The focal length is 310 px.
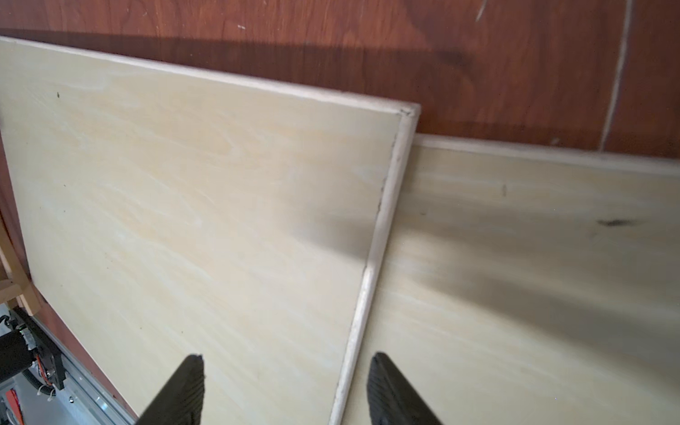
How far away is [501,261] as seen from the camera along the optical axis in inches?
4.54

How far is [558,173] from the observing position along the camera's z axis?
10.3cm

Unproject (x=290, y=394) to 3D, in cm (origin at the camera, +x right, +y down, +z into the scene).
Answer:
(-3.0, 9.7, 17.6)

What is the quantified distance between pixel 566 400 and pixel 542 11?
4.52 inches

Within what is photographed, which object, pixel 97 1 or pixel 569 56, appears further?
pixel 97 1

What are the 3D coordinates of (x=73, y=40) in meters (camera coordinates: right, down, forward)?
(-0.194, -0.117, 0.189)

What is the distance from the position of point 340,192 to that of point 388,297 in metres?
0.05

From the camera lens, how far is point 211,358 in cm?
20.3

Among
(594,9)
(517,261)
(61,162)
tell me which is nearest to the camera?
(594,9)

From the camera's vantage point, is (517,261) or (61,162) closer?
(517,261)

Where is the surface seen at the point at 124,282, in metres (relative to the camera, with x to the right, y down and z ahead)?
(-0.183, 0.056, 0.235)

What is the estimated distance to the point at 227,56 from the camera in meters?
0.14

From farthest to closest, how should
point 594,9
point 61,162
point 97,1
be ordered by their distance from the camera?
1. point 61,162
2. point 97,1
3. point 594,9

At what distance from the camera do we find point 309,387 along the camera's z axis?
167 mm

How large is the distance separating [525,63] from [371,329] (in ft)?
0.36

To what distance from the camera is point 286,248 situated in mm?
147

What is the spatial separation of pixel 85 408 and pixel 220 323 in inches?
16.87

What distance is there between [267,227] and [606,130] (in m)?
0.12

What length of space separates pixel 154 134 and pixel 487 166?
174 millimetres

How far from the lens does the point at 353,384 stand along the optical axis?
0.16 meters

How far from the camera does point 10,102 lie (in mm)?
258

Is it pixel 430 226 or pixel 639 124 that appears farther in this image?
pixel 430 226

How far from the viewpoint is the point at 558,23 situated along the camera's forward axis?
0.308 ft
